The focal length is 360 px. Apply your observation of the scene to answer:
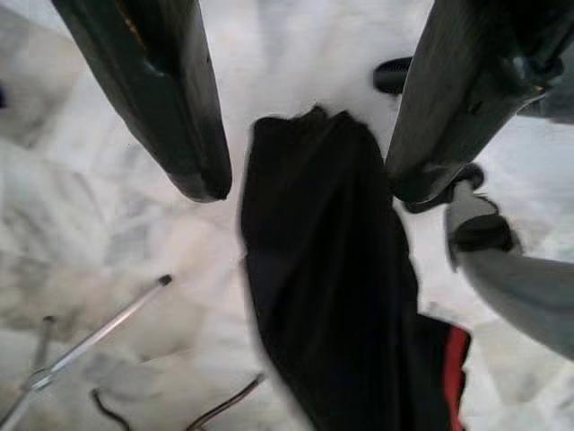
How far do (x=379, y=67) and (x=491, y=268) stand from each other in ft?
1.626

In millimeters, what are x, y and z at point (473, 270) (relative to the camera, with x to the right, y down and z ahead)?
(248, 65, 467)

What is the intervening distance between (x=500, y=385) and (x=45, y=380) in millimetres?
1219

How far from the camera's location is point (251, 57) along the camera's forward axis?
0.776m

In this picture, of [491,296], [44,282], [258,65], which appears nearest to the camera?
[491,296]

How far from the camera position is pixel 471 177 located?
2.618 feet

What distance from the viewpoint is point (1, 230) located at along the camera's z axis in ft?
3.327

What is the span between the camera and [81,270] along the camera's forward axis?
1038 millimetres

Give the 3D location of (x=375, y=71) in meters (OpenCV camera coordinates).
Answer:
(0.189, -0.323, 0.756)

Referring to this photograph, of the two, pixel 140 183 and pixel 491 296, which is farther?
pixel 140 183

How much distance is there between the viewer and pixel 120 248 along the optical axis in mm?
997

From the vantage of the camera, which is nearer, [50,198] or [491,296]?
[491,296]

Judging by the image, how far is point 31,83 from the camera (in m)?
0.884

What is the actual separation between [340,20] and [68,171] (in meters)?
0.774

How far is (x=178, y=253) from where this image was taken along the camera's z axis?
988 millimetres

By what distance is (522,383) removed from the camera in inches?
40.81

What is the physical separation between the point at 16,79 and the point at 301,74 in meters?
0.721

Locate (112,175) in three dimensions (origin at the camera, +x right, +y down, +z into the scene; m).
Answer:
(-0.457, -0.122, 0.924)

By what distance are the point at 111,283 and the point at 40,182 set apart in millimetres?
336

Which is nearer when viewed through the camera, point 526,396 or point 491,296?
point 491,296

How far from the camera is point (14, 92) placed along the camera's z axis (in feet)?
2.927

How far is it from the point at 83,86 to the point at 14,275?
0.624 metres

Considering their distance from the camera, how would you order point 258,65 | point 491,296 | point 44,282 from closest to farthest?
point 491,296, point 258,65, point 44,282
